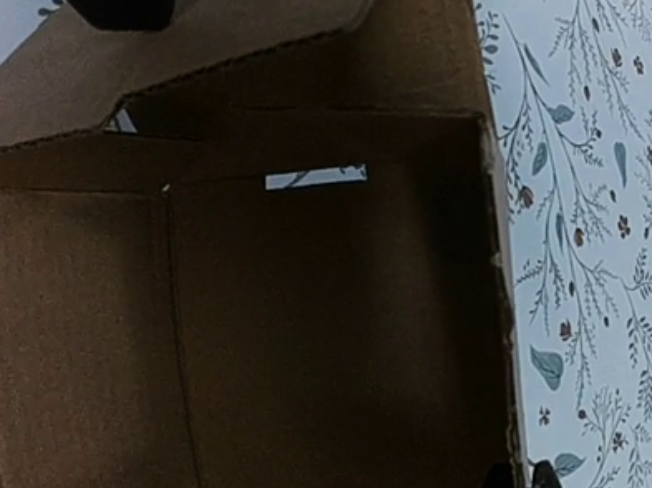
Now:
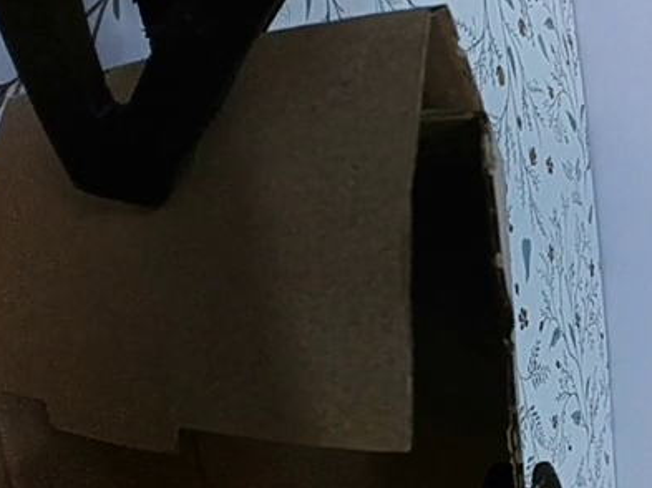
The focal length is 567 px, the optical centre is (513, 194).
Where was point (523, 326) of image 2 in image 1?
[624, 234]
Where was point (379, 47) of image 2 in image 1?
moved
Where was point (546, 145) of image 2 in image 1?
[632, 45]
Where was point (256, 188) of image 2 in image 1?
moved
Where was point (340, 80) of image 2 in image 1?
moved
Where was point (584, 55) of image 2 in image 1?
out of view
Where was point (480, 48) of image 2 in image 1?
out of view
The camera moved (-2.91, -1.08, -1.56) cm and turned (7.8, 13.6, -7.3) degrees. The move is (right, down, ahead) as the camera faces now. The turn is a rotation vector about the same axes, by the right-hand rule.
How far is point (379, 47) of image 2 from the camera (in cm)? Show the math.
Match in image 1: it moved, so can't triangulate
Depth by eye ≈ 7.2 cm
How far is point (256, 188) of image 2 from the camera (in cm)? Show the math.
Match in image 1: it moved, so can't triangulate
Depth by eye ≈ 7.0 cm
